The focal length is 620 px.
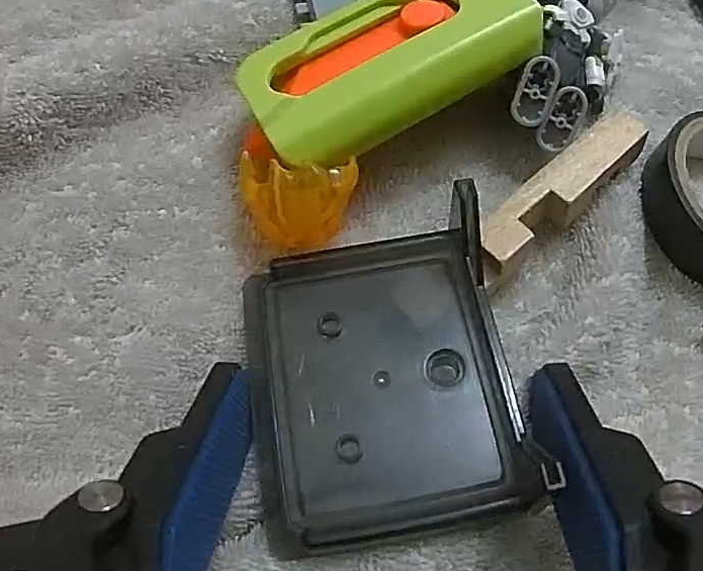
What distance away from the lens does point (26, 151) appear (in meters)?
0.137

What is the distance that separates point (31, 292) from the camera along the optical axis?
0.128 m

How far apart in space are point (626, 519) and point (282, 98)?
0.102m

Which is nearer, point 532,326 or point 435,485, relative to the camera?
point 435,485

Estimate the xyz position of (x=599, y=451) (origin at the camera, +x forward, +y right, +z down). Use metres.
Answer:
(0.087, 0.037, 0.026)

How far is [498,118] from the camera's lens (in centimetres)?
15.1

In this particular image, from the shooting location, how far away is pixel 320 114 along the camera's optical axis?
0.405ft

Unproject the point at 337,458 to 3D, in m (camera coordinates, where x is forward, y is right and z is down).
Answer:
(0.108, -0.003, 0.031)

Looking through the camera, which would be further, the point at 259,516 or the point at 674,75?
the point at 674,75

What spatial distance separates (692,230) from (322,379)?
0.090 meters

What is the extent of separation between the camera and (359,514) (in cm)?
10.3

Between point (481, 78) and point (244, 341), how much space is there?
0.077 meters

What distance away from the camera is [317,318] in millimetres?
121

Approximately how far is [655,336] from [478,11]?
8.5 cm

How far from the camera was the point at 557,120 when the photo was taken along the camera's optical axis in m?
0.136

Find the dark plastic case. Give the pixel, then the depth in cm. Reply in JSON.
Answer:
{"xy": [385, 407], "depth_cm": 11.2}

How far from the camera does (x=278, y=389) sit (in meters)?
0.115

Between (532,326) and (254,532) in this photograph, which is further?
(532,326)
